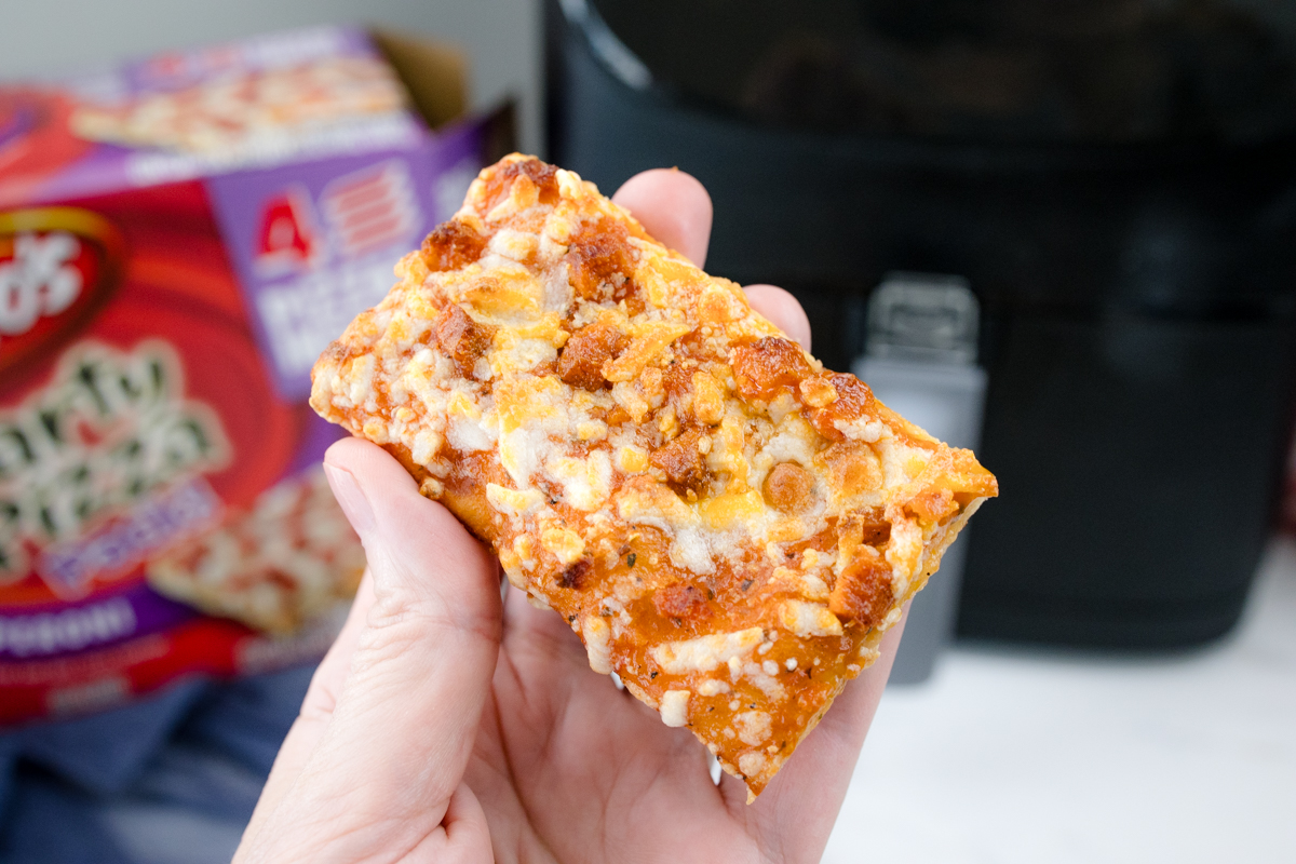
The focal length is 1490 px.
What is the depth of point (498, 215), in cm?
26.9
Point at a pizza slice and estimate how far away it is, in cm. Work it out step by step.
Position in the image: (653, 460)
Edges: (404, 258), (876, 642)
Span in pixels = √((876 − 404)² + (642 − 258)²) = 608 px
True span ≈ 10.3 cm
Distance from the camera = focal length × true span / span in pixels = 1490 × 10.3 / 608 = 25.2 cm
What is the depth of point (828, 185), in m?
0.36
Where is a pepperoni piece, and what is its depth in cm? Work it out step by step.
Position in the image: (601, 260)
Edges: (588, 299), (613, 221)
Span in pixels = √((613 − 588)² + (299 − 221)²) = 82 px
True span ≈ 1.5 cm
Distance from the camera = focal length × true span / span in pixels = 1490 × 1.5 / 82 = 27.3 cm
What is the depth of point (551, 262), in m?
0.27
